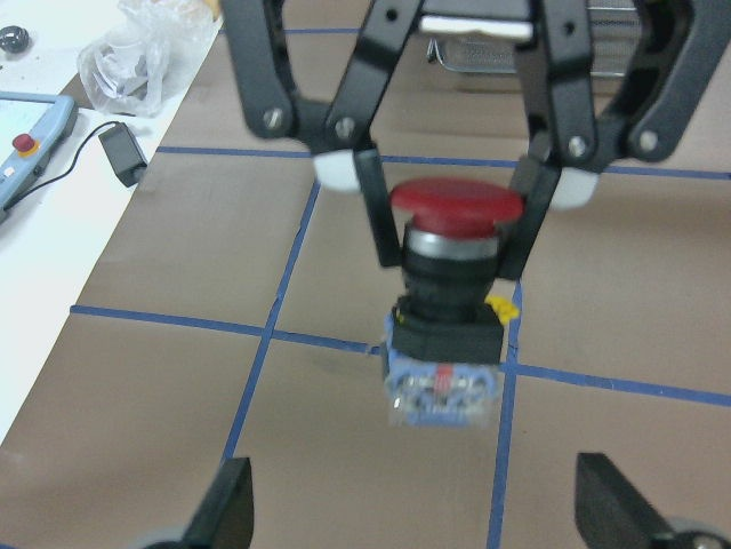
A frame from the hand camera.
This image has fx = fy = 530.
The arm's lateral step to align the jaws with the red cap at (430, 199) is 0.011 meters right.
The range from the camera to the red cap at (430, 199) is 0.202 meters.
